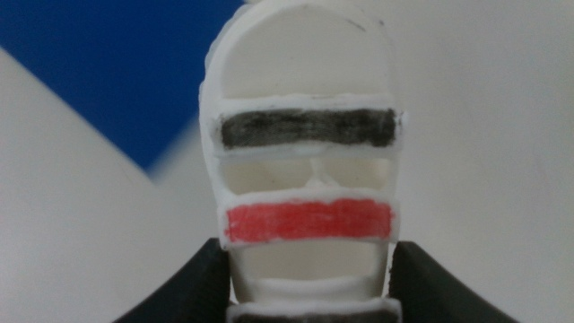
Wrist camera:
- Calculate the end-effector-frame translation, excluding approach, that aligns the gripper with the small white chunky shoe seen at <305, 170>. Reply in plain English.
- Slide 2 mm left and 37 mm up.
